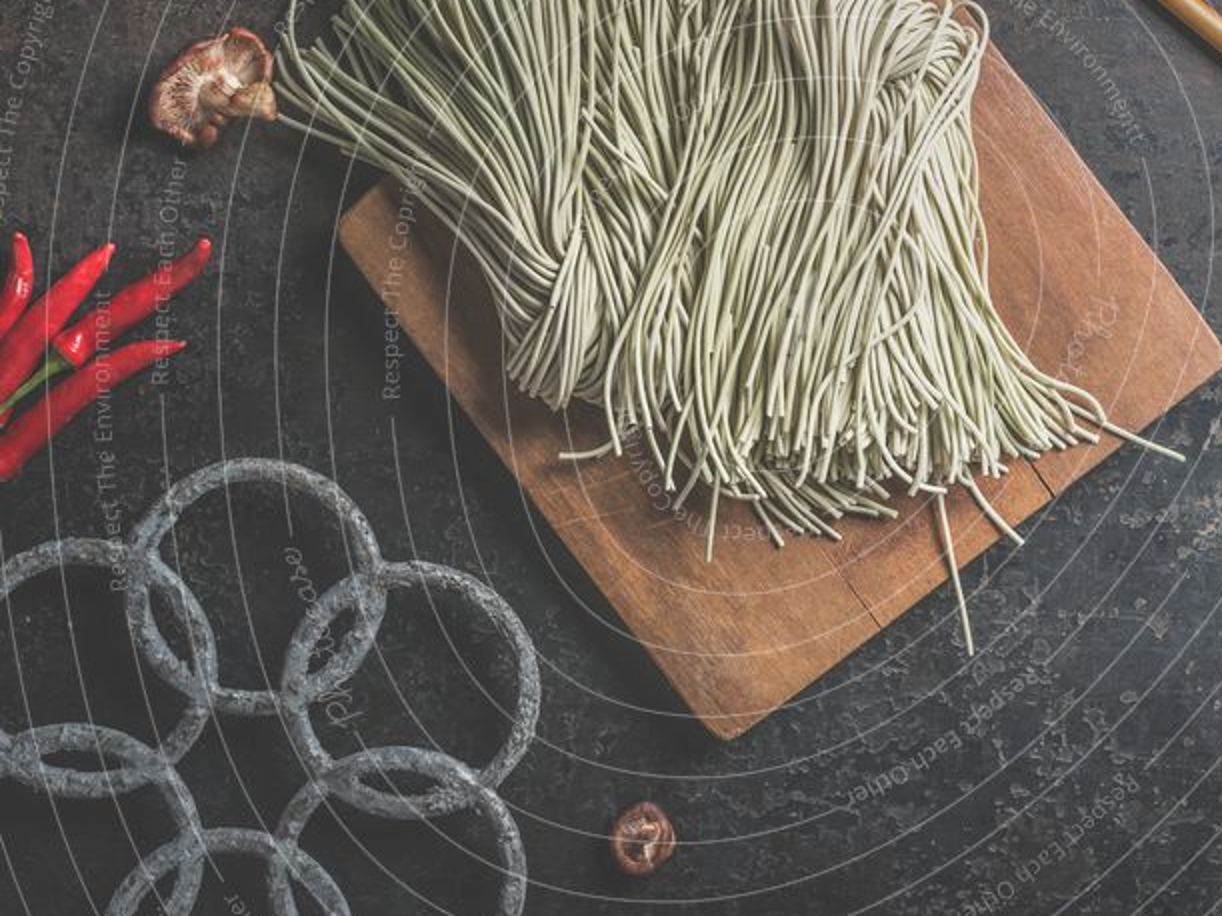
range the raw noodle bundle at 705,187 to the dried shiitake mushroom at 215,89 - 0.140 m
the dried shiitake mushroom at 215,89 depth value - 0.567 m
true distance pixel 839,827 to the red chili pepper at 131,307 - 0.241 m
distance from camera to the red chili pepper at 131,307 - 0.564 m
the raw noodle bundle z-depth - 0.545 m
